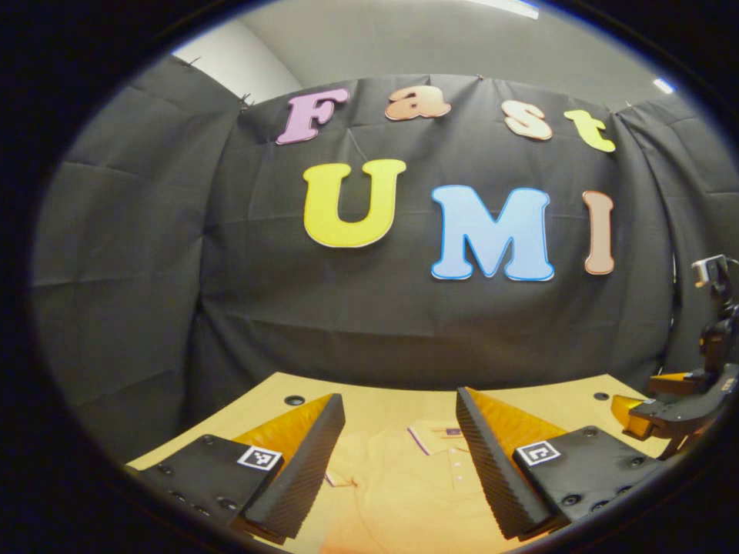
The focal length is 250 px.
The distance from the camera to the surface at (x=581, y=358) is 54 centimeters.
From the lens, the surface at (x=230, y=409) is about 48 centimeters away.
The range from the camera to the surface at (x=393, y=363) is 71 centimeters.
